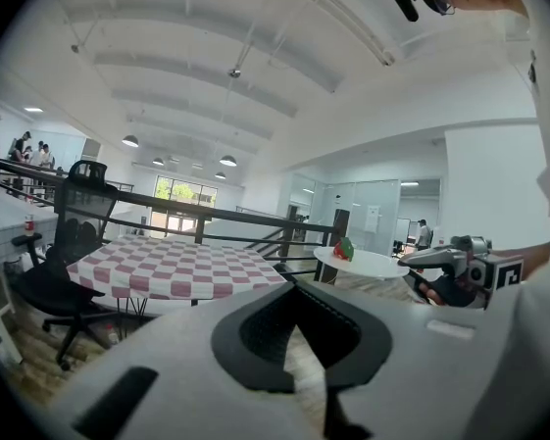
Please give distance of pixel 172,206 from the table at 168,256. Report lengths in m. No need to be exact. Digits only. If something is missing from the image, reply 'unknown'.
0.5

